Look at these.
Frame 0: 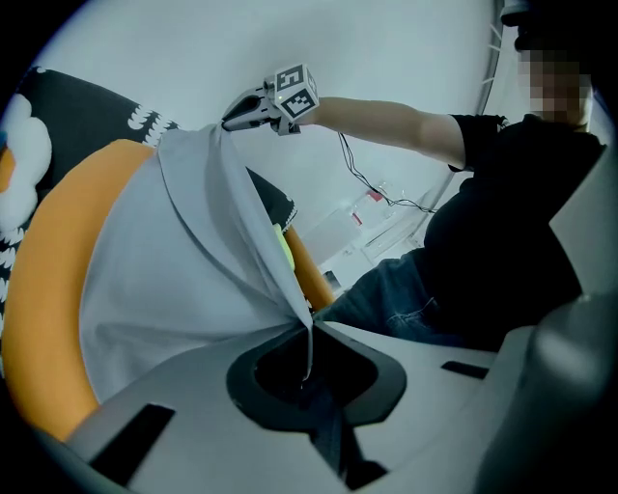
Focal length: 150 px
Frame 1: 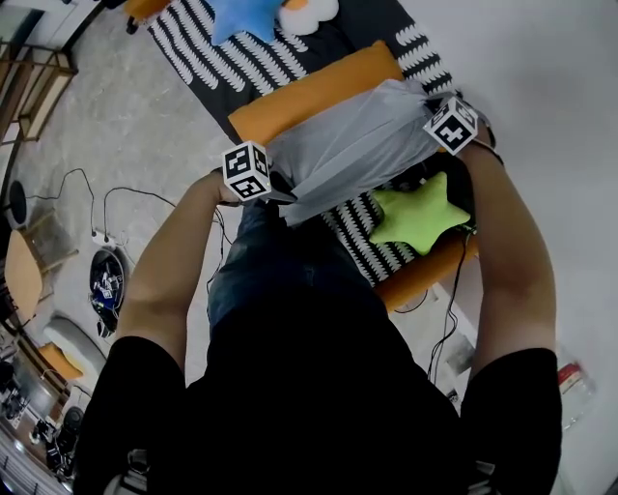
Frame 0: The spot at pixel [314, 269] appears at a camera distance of 754 mm.
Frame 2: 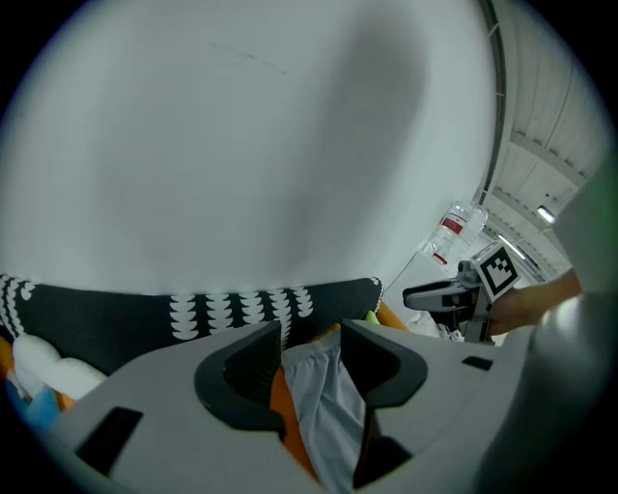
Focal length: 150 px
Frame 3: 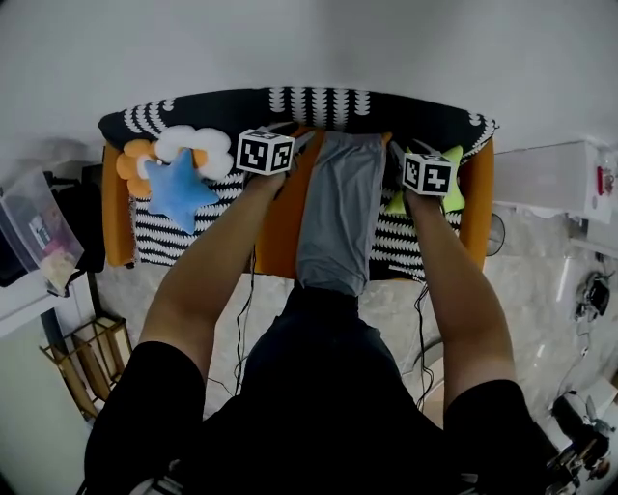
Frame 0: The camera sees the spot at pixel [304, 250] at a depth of 806 mm.
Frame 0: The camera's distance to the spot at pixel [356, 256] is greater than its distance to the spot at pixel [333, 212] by 979 mm.
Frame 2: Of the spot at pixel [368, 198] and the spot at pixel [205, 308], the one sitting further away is the spot at pixel [368, 198].
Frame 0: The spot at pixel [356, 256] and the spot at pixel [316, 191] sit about 1500 mm from each other.
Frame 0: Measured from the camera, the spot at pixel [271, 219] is 687 mm away.
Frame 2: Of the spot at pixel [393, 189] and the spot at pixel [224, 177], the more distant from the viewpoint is the spot at pixel [393, 189].
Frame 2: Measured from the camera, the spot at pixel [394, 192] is 349 mm away.
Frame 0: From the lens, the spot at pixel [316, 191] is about 827 mm away.
